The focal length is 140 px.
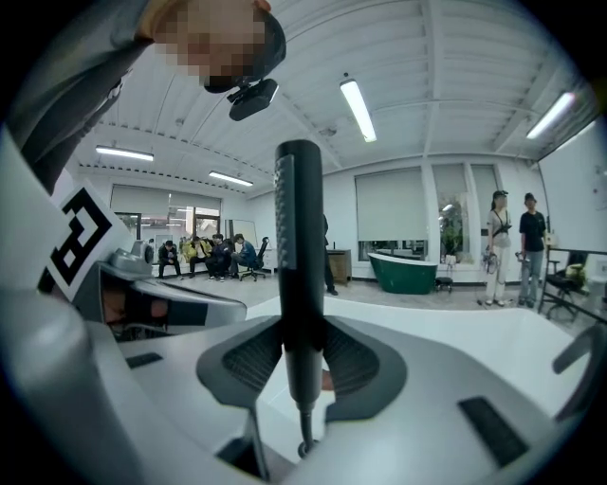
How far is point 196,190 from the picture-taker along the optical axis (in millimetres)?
3566

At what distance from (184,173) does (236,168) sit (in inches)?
65.16

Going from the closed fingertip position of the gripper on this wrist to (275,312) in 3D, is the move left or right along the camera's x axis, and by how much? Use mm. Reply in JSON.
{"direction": "left", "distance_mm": 137}

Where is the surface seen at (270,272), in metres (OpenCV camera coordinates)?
(-0.981, 0.789, 4.001)

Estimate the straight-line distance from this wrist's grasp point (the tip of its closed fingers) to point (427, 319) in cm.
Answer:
72.4

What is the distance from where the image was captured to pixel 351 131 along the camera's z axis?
2001 millimetres

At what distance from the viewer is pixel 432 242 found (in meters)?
2.24

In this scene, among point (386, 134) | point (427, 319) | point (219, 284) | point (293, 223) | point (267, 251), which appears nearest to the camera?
point (293, 223)

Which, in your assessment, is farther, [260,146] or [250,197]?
[250,197]

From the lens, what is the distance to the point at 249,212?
4.96 m

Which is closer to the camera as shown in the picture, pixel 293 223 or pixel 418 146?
pixel 293 223

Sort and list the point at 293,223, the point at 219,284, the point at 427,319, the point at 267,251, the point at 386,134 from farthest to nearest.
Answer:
the point at 267,251
the point at 219,284
the point at 386,134
the point at 427,319
the point at 293,223

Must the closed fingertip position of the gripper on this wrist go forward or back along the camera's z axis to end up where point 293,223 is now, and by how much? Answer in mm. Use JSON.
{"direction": "back", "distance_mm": 31}

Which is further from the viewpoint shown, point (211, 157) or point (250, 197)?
point (250, 197)

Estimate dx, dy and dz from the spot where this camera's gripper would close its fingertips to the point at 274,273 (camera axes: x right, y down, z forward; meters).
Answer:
(-0.852, 0.750, 3.840)

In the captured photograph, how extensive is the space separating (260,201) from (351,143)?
3.37 metres

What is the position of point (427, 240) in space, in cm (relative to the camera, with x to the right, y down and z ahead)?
(247.8, -9.7, 238.8)

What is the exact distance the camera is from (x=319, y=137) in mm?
2075

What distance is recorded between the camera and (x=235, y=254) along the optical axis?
10.604ft

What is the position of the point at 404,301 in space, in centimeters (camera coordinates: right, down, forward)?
(149.7, 85.7, 182.1)

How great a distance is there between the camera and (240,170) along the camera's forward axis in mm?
2896

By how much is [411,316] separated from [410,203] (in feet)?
9.46

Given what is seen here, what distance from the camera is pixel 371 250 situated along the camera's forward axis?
9.935ft

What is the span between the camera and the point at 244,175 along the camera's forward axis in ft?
11.56

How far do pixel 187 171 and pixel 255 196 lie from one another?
224.8 centimetres

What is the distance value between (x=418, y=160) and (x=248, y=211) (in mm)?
5207

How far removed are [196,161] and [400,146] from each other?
4.39m
